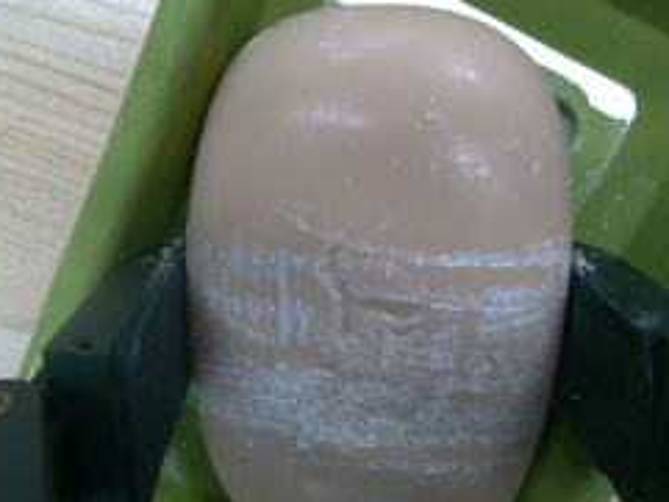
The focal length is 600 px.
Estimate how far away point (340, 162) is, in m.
0.08
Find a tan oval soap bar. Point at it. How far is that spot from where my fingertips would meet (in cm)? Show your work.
Where the fingertips would meet: at (376, 312), depth ≈ 11.2 cm
Tan oval soap bar: at (381, 220), depth ≈ 7.7 cm
Ahead = object depth - fingertip depth = 7.7 - 11.2 = -3.5 cm
Right of the fingertips ≈ -0.2 cm
Down from the fingertips ≈ -1.4 cm
Straight-line distance = √(ahead² + right² + down²) = √((-3.5)² + (-0.2)² + (-1.4)²) = 3.8 cm
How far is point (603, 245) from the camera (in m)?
0.10
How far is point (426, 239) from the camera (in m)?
0.08
